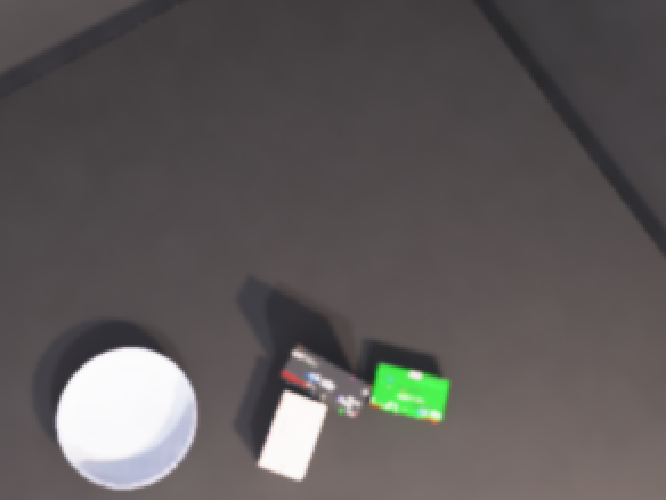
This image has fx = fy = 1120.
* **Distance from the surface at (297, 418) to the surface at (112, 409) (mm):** 186
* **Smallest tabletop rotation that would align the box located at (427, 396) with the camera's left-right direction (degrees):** 13
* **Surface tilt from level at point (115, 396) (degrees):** 0
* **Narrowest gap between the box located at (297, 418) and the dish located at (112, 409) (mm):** 71
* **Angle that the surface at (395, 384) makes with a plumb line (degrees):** 90
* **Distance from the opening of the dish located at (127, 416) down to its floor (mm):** 25
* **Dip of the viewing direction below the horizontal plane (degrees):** 74
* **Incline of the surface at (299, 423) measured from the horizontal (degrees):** 0
